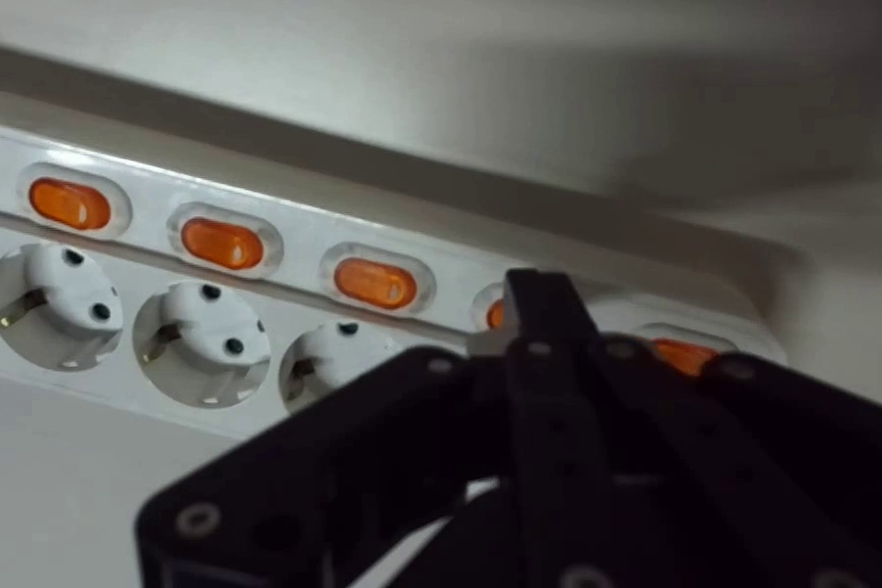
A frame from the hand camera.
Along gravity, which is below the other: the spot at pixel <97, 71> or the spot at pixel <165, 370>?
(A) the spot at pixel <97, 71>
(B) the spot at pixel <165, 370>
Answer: (A)
